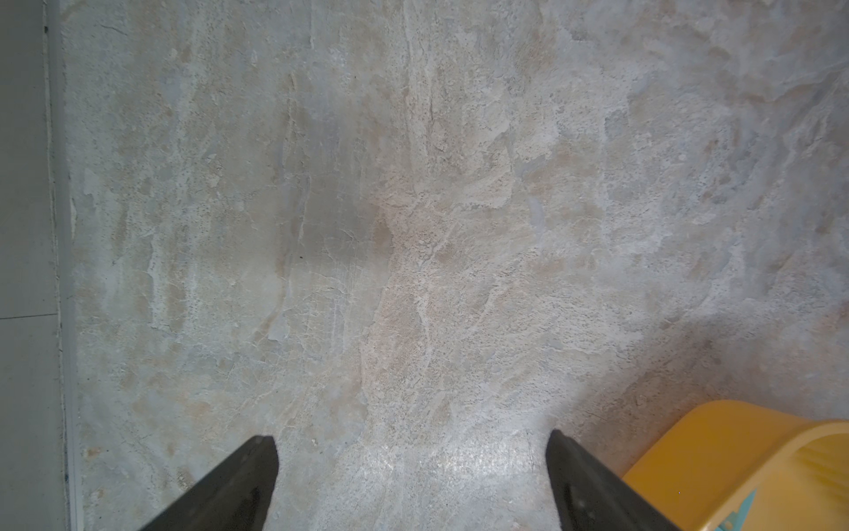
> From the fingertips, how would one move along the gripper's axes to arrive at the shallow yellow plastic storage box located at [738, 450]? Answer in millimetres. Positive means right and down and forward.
[+174, +62, +39]
